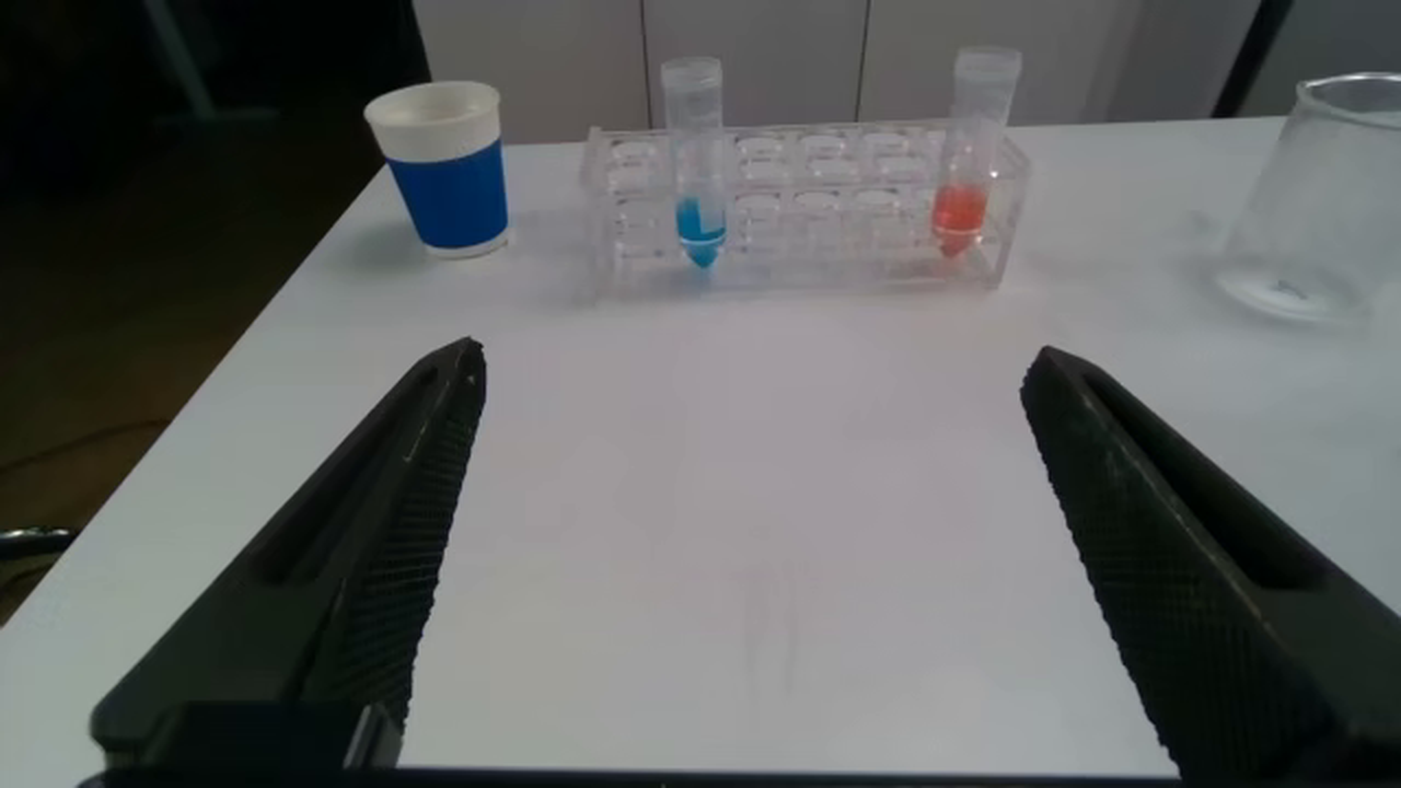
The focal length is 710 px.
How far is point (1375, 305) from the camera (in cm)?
38.7
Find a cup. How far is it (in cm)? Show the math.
Pixel: (434, 178)
Endpoints: (429, 85), (443, 257)
Size in pixels = sqrt((443 - 429)^2 + (257 - 85)^2) = 173 px
True size ≈ 10.8 cm
Distance = focal length * true size / size in pixels = 710 * 10.8 / 173 = 44.3 cm
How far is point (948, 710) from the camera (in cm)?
23.2
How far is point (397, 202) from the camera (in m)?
0.529
